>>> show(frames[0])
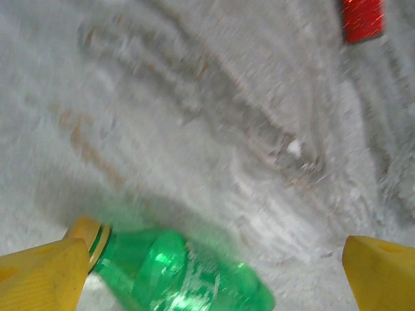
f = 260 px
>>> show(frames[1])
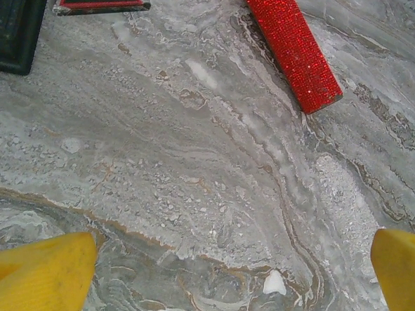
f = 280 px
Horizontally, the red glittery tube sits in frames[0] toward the right.
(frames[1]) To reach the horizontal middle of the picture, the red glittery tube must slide left.
